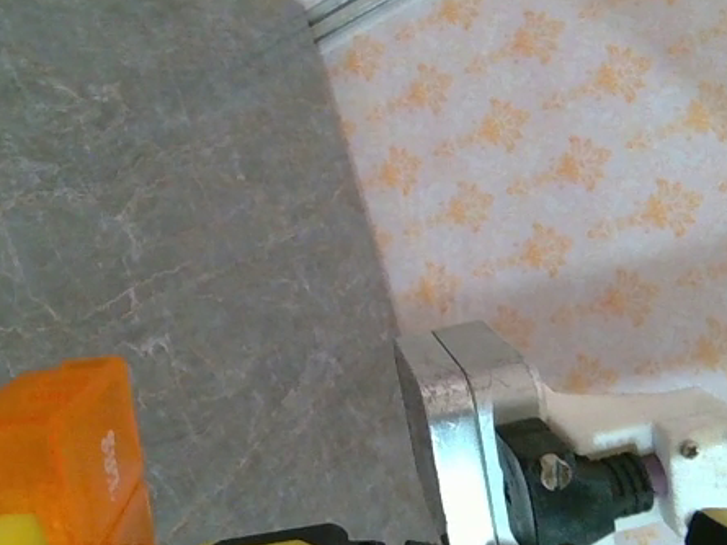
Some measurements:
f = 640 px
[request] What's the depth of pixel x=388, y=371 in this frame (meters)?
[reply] 0.613 meters.
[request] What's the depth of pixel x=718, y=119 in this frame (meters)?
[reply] 0.608 meters.
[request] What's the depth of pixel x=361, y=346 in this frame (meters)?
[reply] 0.579 meters.
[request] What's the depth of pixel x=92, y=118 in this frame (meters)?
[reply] 0.371 meters.
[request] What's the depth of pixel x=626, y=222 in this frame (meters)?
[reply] 0.639 meters.
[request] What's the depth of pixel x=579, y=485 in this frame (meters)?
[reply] 0.103 meters.
